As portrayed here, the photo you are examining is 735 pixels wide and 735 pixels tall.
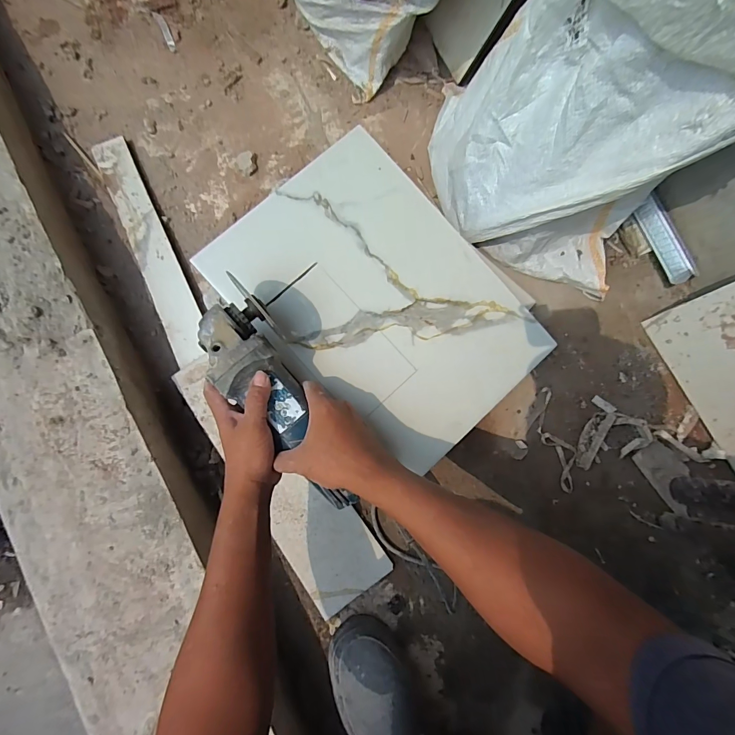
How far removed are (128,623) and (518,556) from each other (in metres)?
0.436

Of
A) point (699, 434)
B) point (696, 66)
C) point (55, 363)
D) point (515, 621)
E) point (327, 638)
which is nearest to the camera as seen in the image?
point (515, 621)

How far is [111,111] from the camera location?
606 millimetres

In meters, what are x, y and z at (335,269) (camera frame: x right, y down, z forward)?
(-0.042, -0.127, 0.497)

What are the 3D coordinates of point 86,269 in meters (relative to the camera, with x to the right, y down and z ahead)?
(-0.391, -0.136, 0.533)

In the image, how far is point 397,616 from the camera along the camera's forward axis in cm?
53.1

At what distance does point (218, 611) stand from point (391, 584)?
0.926 ft

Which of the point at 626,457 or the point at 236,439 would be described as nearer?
the point at 236,439

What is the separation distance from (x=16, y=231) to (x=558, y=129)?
0.659 m

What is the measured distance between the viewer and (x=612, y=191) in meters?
0.416

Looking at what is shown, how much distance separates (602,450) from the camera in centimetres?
56.7

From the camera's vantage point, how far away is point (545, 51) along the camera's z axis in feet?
1.367

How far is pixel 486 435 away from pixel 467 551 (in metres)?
0.287

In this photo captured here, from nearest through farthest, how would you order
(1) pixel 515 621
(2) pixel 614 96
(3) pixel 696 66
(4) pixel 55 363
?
(1) pixel 515 621 → (3) pixel 696 66 → (2) pixel 614 96 → (4) pixel 55 363

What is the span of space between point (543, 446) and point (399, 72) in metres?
0.643

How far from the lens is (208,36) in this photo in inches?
24.88

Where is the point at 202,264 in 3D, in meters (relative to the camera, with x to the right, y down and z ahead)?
(-0.208, -0.129, 0.480)

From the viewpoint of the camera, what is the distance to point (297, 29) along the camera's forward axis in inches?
24.98

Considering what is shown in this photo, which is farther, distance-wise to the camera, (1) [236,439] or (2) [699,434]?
(2) [699,434]

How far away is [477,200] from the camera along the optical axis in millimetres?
538

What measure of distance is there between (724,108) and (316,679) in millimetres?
770

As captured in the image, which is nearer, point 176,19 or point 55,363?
point 55,363

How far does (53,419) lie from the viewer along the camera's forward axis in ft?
1.472
